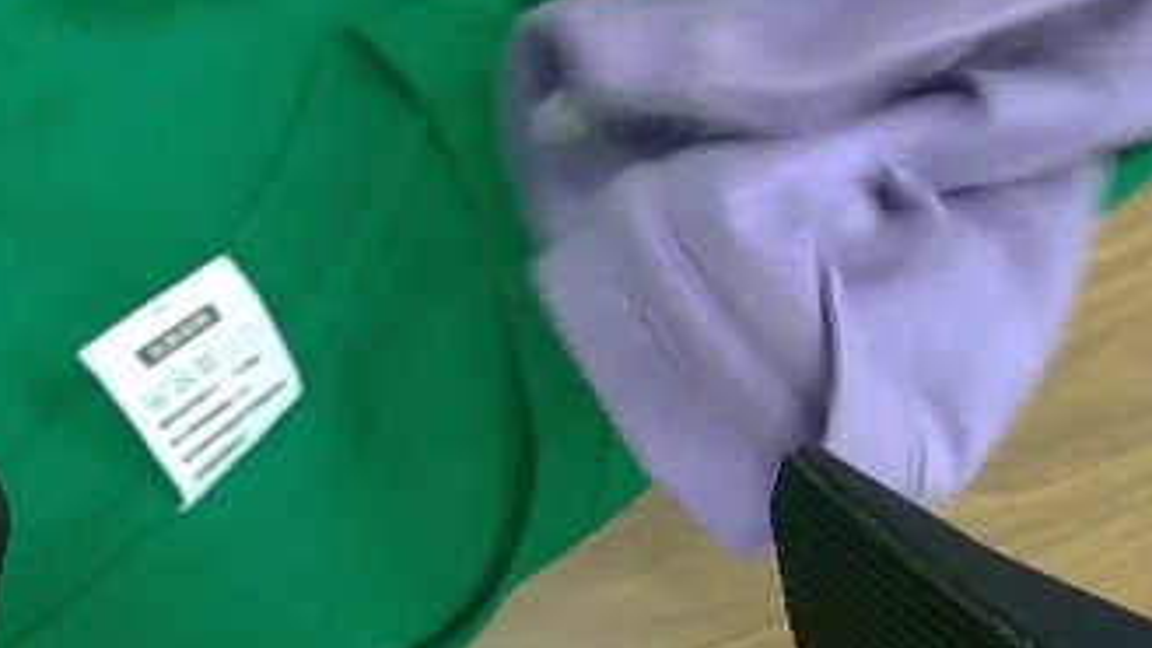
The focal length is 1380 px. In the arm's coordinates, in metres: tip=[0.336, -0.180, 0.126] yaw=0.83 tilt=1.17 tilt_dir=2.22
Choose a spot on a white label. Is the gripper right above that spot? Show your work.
White label: pixel (197, 366)
Where the gripper would land: (181, 535)
Offset right in the image ≈ -0.002 m
Offset up in the image ≈ 0.028 m
Image right, in the arm's axes = (cos(yaw), sin(yaw)) = (cos(0.83), sin(0.83)) = (0.675, 0.738)
Image up, in the arm's axes = (-sin(yaw), cos(yaw)) = (-0.738, 0.675)
Move = offset right × image right + offset up × image up = -0.002 × (0.675, 0.738) + 0.028 × (-0.738, 0.675) = (-0.022, 0.017) m
Goal = tip + move = (0.336, -0.180) + (-0.022, 0.017) = (0.314, -0.163) m
Length of the move = √((-0.022)² + 0.017²) = 0.028 m
Lined up (within 0.02 m)? 0.028 ≥ 0.02, so no
